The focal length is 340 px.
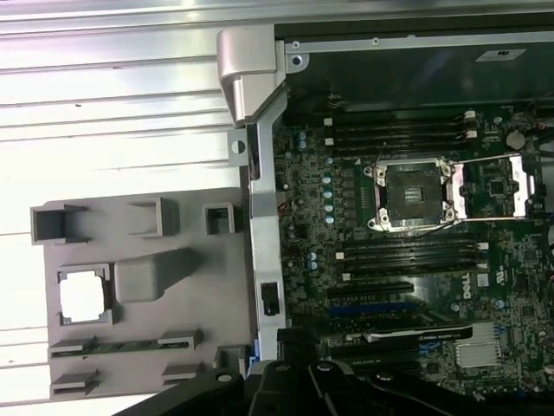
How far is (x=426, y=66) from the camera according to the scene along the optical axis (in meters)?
0.253

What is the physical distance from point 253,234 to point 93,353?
252mm

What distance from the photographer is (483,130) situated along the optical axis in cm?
36.6

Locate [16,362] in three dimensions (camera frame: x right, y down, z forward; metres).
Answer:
(-0.280, 0.162, 0.365)

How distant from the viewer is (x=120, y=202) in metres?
0.367

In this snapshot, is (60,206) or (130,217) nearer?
(60,206)

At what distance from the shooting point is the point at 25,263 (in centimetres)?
36.8

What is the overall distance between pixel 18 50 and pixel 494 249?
22.20 inches

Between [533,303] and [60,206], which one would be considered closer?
[60,206]

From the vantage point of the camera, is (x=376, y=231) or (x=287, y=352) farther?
(x=376, y=231)

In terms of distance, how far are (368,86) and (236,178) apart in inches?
6.45

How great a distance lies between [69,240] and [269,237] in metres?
0.237

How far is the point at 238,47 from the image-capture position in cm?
21.0

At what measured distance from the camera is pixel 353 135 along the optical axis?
36.0cm

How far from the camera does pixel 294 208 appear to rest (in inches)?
14.07

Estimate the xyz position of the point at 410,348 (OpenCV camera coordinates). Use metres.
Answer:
(0.137, 0.140, 0.348)

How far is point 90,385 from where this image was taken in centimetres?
34.8

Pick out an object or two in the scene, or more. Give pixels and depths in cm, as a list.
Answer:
- pale square (84, 295): 34.8 cm
